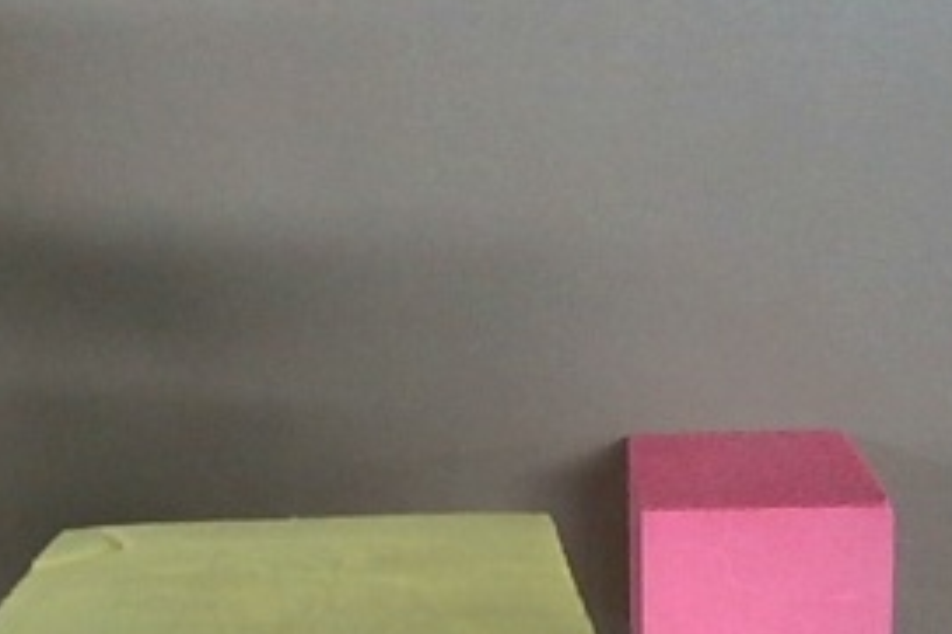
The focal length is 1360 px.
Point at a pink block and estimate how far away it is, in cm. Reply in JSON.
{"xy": [757, 527], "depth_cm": 32.8}
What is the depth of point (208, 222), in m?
0.390
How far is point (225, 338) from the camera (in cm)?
39.6
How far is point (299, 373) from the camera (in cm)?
39.6
